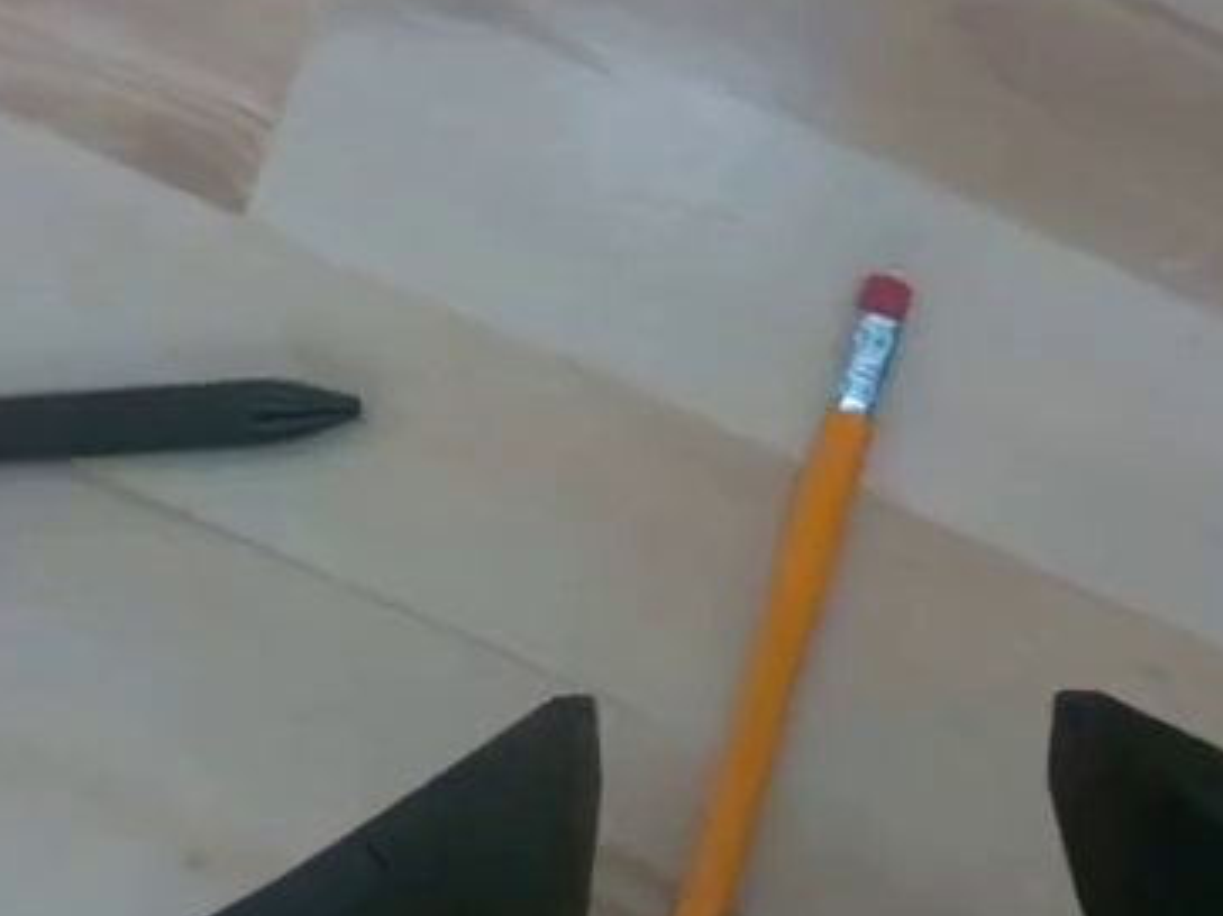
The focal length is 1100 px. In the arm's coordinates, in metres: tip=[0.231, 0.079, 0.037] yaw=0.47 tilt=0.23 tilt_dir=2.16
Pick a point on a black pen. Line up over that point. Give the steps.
Black pen: pixel (251, 412)
Where the gripper would land: (806, 626)
Error right in the image: about -0.078 m
Error up in the image: about 0.030 m
Image right, in the arm's axes = (cos(yaw), sin(yaw)) = (cos(0.47), sin(0.47)) = (0.892, 0.453)
Image up, in the arm's axes = (-sin(yaw), cos(yaw)) = (-0.453, 0.892)
Move = error right * image right + error up * image up = -0.078 * (0.892, 0.453) + 0.030 * (-0.453, 0.892) = (-0.083, -0.009) m
Goal = tip + move = (0.231, 0.079) + (-0.083, -0.009) = (0.148, 0.070) m
Distance to move = sqrt((-0.083)^2 + (-0.009)^2) = 0.083 m
Lined up to begin with (within 0.02 m)? 0.083 >= 0.02, so no
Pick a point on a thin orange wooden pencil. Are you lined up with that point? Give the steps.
Thin orange wooden pencil: pixel (827, 486)
Where the gripper would land: (806, 626)
Error right in the image: about 0.003 m
Error up in the image: about 0.021 m
Image right, in the arm's axes = (cos(yaw), sin(yaw)) = (cos(0.47), sin(0.47)) = (0.892, 0.453)
Image up, in the arm's axes = (-sin(yaw), cos(yaw)) = (-0.453, 0.892)
Move = error right * image right + error up * image up = 0.003 * (0.892, 0.453) + 0.021 * (-0.453, 0.892) = (-0.007, 0.020) m
Goal = tip + move = (0.231, 0.079) + (-0.007, 0.020) = (0.224, 0.099) m
Distance to move = sqrt((-0.007)^2 + 0.020^2) = 0.021 m
Lined up (within 0.02 m)? 0.021 >= 0.02, so no
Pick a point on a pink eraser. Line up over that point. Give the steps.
Pink eraser: pixel (887, 294)
Where the gripper would land: (806, 626)
Error right in the image: about 0.011 m
Error up in the image: about 0.047 m
Image right, in the arm's axes = (cos(yaw), sin(yaw)) = (cos(0.47), sin(0.47)) = (0.892, 0.453)
Image up, in the arm's axes = (-sin(yaw), cos(yaw)) = (-0.453, 0.892)
Move = error right * image right + error up * image up = 0.011 * (0.892, 0.453) + 0.047 * (-0.453, 0.892) = (-0.011, 0.047) m
Goal = tip + move = (0.231, 0.079) + (-0.011, 0.047) = (0.220, 0.126) m
Distance to move = sqrt((-0.011)^2 + 0.047^2) = 0.048 m
Lined up to begin with (within 0.02 m)? 0.048 >= 0.02, so no
